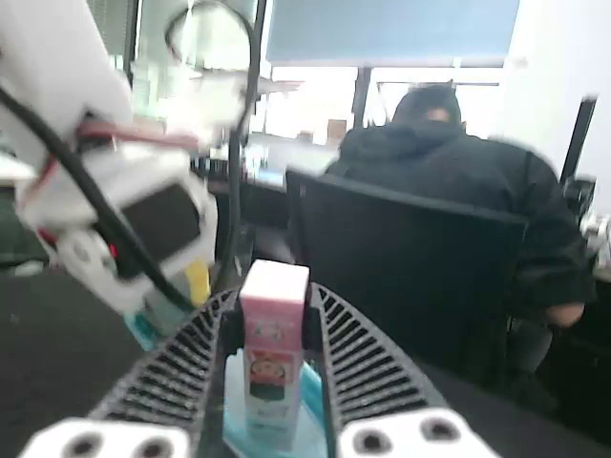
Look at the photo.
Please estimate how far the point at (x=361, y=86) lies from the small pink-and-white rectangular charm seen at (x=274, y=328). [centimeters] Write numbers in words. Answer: two hundred fifty-seven centimetres
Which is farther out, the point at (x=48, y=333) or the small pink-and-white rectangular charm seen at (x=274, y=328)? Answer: the point at (x=48, y=333)
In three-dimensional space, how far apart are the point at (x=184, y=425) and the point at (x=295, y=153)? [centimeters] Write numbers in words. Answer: two hundred fifty-eight centimetres
